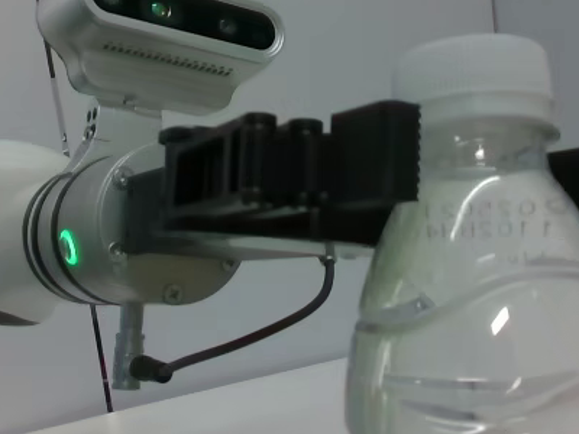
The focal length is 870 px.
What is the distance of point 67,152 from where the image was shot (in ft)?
2.37

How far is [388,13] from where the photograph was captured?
0.78 meters

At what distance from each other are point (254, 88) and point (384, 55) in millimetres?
124

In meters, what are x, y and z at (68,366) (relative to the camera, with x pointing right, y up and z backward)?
(-0.190, -0.129, -0.762)

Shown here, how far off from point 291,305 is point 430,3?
0.997ft

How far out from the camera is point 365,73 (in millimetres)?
787

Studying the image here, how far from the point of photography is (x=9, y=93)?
2.320ft

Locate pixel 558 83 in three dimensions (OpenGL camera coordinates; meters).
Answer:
(0.224, 0.112, -0.736)

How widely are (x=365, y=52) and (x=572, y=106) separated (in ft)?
0.60

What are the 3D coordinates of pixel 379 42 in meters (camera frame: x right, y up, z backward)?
(0.082, 0.157, -0.785)

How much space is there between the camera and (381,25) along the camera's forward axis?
78.2 cm

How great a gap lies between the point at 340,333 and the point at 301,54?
262 mm

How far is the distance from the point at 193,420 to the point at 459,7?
0.43 m

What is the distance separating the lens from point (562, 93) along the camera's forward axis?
73.1 cm

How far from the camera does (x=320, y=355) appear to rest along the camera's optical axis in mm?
825

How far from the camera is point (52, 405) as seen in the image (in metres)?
0.76

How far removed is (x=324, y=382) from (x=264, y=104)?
0.814ft

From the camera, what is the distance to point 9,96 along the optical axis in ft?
2.32
